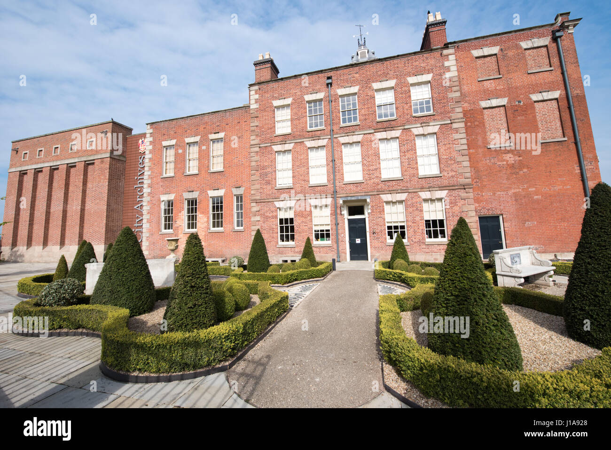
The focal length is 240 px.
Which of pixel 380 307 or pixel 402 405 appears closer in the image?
pixel 402 405

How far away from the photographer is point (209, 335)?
187 inches

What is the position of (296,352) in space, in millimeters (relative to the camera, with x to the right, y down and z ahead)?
(-190, 2791, 5336)

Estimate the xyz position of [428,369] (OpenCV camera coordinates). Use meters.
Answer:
(1.89, 2.22, 3.75)

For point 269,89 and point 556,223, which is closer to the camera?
point 556,223

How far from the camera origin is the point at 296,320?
729cm

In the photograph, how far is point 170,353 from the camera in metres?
4.52

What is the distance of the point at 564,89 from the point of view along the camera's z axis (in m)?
14.8

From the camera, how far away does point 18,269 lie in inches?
818

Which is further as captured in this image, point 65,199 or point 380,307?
point 65,199

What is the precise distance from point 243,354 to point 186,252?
104 inches

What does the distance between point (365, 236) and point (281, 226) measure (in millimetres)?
5817

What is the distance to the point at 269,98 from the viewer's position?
18.1 metres

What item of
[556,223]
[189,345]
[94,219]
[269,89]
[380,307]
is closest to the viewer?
[189,345]

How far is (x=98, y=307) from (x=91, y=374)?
8.78ft

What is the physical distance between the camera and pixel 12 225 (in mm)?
28391

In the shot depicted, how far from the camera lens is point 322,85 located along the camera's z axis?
17172 millimetres

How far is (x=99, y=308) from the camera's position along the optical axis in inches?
261

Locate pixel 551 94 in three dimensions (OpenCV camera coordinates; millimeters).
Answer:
(14988, -7959, 14891)

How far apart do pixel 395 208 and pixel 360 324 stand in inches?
413

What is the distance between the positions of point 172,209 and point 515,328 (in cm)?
2248

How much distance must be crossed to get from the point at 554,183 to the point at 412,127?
8832mm
